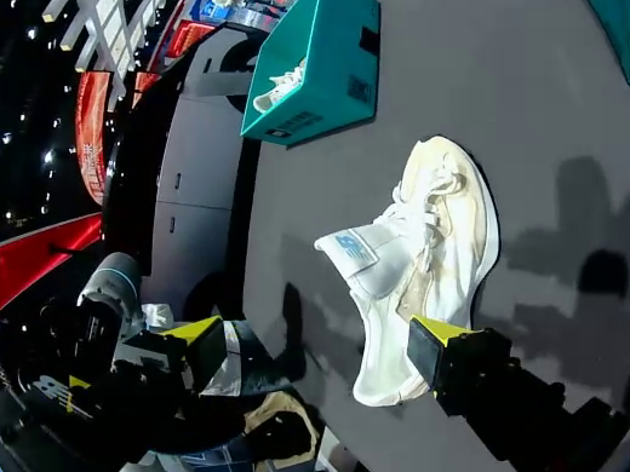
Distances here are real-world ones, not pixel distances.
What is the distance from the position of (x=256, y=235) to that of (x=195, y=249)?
6.001ft

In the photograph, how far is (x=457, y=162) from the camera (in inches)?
8.43

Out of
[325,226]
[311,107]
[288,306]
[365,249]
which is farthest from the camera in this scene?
[288,306]

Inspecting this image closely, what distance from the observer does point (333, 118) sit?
0.43m

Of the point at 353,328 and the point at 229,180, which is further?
the point at 229,180

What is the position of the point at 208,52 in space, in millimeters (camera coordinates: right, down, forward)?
(-1155, -1973, 2080)

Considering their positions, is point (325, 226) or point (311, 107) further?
point (325, 226)

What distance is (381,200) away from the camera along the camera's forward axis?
377 mm

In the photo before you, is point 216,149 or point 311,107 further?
point 216,149

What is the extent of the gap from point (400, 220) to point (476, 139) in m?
0.15

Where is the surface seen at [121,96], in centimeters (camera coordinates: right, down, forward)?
(-439.5, -312.3, 392.2)

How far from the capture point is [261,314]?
31.44 inches

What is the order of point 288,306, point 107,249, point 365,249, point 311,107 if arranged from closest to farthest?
1. point 365,249
2. point 311,107
3. point 288,306
4. point 107,249

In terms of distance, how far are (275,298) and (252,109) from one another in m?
0.52

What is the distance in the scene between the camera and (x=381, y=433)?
0.32m

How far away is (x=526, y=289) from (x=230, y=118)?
2720 millimetres

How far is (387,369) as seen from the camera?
0.761 ft

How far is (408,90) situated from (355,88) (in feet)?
0.28

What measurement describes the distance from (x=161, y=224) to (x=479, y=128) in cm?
259.8

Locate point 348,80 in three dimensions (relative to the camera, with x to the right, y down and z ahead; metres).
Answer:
(0.052, -0.246, 0.351)

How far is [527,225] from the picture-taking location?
0.615ft

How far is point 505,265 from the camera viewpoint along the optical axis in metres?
0.21

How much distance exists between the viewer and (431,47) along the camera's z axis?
0.28 metres
